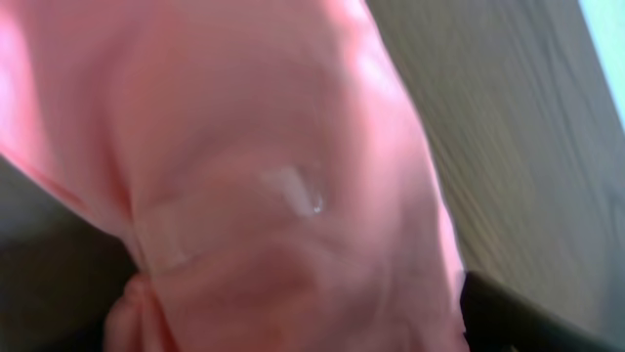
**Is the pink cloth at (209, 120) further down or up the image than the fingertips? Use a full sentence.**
In the image, the pink cloth at (209, 120) appears further up.

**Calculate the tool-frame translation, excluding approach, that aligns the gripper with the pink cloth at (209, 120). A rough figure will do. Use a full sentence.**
Aiming the tool tip at the pink cloth without moving forward requires 0.04 m left and 0.04 m up.

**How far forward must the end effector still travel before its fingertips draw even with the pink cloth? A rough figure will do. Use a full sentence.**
Measured along the approach axis, the fingertips are short of the pink cloth by 0.04 m.

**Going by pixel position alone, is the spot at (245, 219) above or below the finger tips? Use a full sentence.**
The spot at (245, 219) appears above the finger tips in the image.

